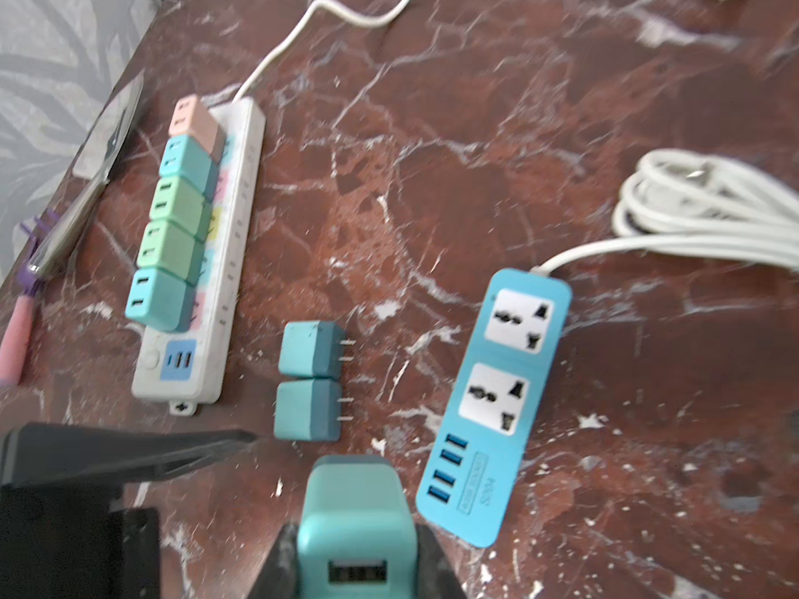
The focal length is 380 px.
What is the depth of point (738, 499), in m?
0.20
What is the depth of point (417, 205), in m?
0.33
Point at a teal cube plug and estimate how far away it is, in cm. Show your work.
Pixel: (312, 346)
Opposite edges: (281, 345), (342, 352)
Span in pixels = sqrt((342 - 281)^2 + (352 - 345)^2) = 61 px
Real span ≈ 5.0 cm
Depth = focal length * real span / span in pixels = 380 * 5.0 / 61 = 31.1 cm
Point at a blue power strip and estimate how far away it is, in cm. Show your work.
Pixel: (485, 427)
Opposite edges: (451, 532), (535, 275)
Span in pixels = sqrt((535 - 451)^2 + (532 - 275)^2) = 270 px
Real span ≈ 15.9 cm
Depth = focal length * real span / span in pixels = 380 * 15.9 / 270 = 22.4 cm
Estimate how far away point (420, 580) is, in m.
0.08
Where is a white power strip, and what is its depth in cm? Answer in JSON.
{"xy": [179, 374], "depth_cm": 32.5}
